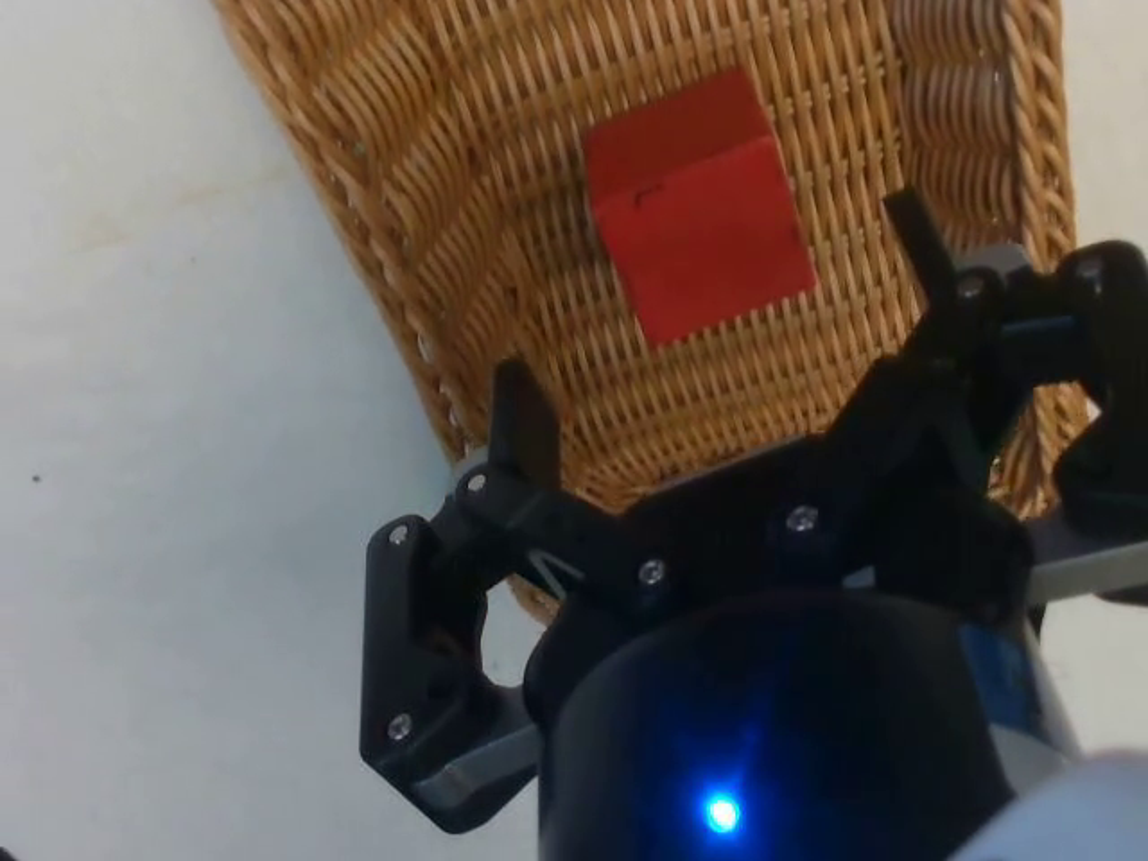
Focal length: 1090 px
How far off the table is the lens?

The lens's height over the table is 33 cm.

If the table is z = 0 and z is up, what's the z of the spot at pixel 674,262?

Relative to the table, the height of the spot at pixel 674,262 is 7 cm.

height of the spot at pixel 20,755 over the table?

The spot at pixel 20,755 is 0 cm above the table.

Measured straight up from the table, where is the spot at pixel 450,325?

The spot at pixel 450,325 is 5 cm above the table.

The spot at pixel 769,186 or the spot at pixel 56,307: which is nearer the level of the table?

Of the spot at pixel 769,186 and the spot at pixel 56,307, the spot at pixel 56,307 is lower.

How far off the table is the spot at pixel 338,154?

Relative to the table, the height of the spot at pixel 338,154 is 6 cm.

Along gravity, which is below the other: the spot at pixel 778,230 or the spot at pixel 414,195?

Of the spot at pixel 778,230 and the spot at pixel 414,195, the spot at pixel 414,195 is lower.

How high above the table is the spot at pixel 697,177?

Relative to the table, the height of the spot at pixel 697,177 is 7 cm.

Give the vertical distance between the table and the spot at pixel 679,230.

The spot at pixel 679,230 is 7 cm above the table.

